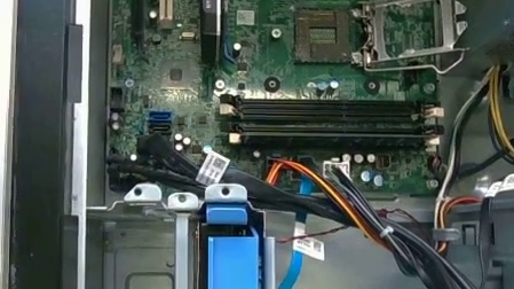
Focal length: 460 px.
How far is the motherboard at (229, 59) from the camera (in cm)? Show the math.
Real size ≈ 23.2 cm
Opposite edges: (111, 59), (427, 59)
Size in pixels = 427 − 111 = 316 px
Distance from the camera = focal length × real size / size in pixels = 460 × 23.2 / 316 = 33.8 cm
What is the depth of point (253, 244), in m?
0.187
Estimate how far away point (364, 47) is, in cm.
33.5
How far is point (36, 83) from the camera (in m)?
0.173
